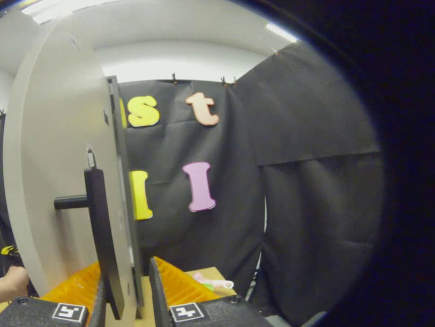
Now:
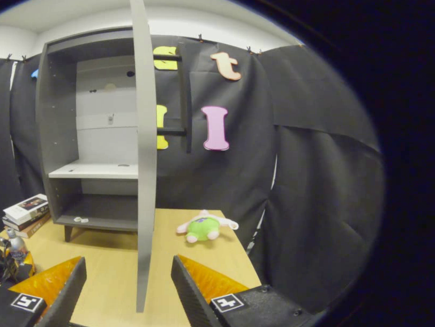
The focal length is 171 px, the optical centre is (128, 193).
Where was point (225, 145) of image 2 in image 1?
[211, 203]
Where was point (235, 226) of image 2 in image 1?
[231, 284]
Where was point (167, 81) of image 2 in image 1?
[145, 140]
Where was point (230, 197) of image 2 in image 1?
[223, 251]
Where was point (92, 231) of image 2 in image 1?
hidden
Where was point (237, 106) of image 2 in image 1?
[219, 154]
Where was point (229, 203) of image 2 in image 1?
[223, 257]
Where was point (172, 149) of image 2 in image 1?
[157, 217]
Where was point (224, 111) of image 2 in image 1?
[206, 165]
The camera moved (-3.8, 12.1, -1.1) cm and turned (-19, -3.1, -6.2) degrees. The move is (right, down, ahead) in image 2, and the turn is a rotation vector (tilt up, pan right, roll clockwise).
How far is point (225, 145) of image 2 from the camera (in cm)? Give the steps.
Match in image 1: (211, 203)
Lens distortion: too large to triangulate
Estimated depth ≈ 75.7 cm
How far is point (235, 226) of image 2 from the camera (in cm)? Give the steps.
Match in image 1: (231, 284)
Lens distortion: too large to triangulate
Estimated depth ≈ 55.4 cm
